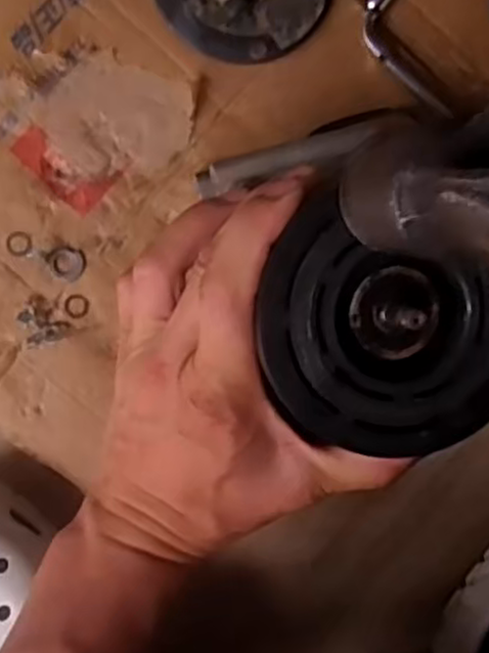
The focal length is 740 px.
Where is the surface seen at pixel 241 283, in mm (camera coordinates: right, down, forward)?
(-1, -15, 254)

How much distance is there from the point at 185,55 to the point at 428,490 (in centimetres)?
31.6

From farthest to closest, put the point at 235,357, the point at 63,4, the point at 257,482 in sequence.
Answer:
the point at 63,4 > the point at 257,482 > the point at 235,357

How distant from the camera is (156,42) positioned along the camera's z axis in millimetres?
410

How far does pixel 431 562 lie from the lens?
1.658ft

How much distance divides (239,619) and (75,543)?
0.647 feet

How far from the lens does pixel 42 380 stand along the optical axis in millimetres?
423

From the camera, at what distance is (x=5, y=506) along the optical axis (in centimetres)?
40.4

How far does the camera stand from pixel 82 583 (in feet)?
0.91

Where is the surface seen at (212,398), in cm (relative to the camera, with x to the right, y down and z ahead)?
(-1.2, 2.6, 26.7)

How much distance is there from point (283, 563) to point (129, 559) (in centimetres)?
20.9

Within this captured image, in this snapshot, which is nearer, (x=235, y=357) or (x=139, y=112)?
(x=235, y=357)

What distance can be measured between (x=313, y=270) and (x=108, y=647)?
151mm

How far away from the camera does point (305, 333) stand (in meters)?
0.26

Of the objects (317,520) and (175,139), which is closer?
(175,139)

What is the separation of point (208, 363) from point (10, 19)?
25.4 cm

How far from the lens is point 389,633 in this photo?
1.635 ft

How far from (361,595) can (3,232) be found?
320 millimetres

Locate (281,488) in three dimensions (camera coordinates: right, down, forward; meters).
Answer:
(0.014, 0.063, 0.292)

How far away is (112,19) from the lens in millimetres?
407

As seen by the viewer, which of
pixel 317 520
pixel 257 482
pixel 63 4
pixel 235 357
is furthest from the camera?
pixel 317 520

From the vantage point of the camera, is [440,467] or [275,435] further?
[440,467]

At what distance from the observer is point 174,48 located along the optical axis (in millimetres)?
411
